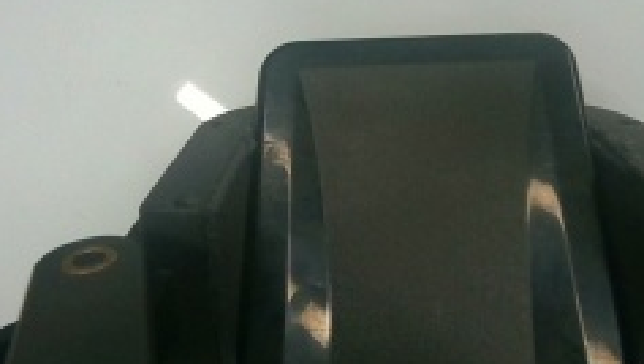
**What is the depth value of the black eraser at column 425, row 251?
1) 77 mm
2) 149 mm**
1

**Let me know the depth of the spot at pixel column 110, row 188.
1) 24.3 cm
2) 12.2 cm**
2

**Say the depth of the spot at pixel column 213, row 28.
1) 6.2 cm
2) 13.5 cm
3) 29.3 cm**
2

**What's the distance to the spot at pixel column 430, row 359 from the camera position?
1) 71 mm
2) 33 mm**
1

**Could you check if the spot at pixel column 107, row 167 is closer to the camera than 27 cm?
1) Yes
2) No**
1

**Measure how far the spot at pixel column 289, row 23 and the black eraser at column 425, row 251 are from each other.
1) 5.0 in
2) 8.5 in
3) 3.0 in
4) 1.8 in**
3

